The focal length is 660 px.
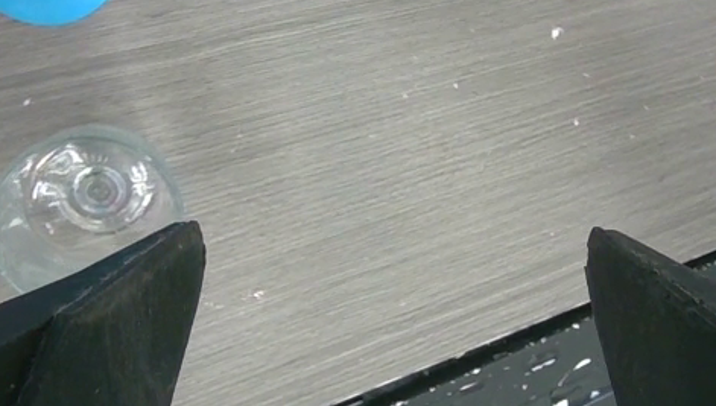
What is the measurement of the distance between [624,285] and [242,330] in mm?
297

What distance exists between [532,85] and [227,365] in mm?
257

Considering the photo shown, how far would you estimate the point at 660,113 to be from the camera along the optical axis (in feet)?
1.505

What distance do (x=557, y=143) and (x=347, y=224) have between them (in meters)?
0.155

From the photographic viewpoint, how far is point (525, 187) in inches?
17.04

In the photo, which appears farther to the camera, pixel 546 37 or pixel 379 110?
pixel 546 37

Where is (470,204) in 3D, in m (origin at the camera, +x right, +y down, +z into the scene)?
(0.073, 0.001, 0.423)

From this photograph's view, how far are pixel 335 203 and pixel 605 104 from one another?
20.4cm

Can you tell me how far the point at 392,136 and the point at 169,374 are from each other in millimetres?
282

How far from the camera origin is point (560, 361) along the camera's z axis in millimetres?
463

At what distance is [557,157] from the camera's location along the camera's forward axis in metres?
0.437

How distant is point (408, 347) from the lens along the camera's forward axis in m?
0.424

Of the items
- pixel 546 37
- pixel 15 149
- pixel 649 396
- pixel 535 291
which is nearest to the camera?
pixel 649 396

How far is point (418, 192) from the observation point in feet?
1.346

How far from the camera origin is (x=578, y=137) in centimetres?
44.0

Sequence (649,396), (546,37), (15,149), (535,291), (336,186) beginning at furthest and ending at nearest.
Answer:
(535,291)
(546,37)
(336,186)
(15,149)
(649,396)

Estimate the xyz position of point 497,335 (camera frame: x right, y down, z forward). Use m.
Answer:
(0.095, 0.089, 0.444)

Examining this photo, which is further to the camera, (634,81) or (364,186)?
(634,81)

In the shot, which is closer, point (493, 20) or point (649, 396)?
point (649, 396)

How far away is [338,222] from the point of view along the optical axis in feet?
1.303

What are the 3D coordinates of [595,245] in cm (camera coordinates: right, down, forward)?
(5.2, 0.9, 14.3)

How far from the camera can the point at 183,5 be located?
1.153 feet

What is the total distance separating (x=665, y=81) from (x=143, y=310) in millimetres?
438
